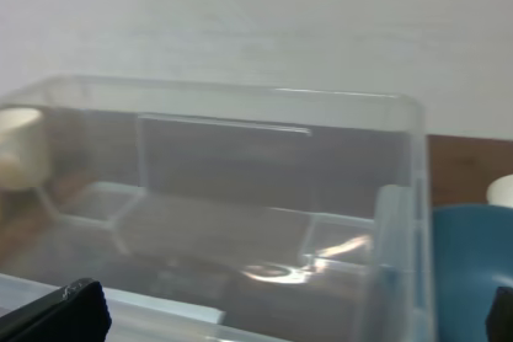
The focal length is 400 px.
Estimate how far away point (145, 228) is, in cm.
40.4
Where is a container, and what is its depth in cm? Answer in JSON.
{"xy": [228, 198], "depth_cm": 43.7}
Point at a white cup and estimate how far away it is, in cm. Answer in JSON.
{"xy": [12, 127], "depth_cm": 38.5}
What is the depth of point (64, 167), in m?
0.440
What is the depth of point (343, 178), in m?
0.385
